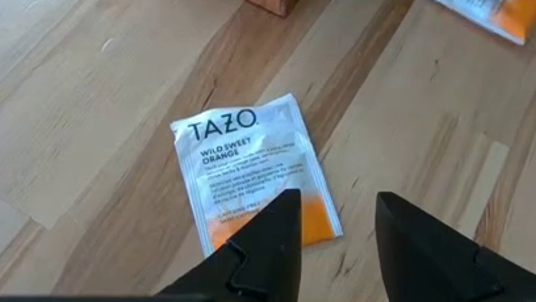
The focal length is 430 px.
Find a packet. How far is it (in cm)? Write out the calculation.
Position in the image: (245, 149)
Edge pixels: (188, 196), (316, 162)
Size in pixels = √((316 - 188)² + (196 - 162)²) = 132 px
True size ≈ 6.6 cm
Distance from the camera = focal length · true size / size in pixels = 430 · 6.6 / 132 = 21.5 cm
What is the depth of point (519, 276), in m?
0.07
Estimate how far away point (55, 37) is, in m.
0.24
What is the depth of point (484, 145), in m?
0.23
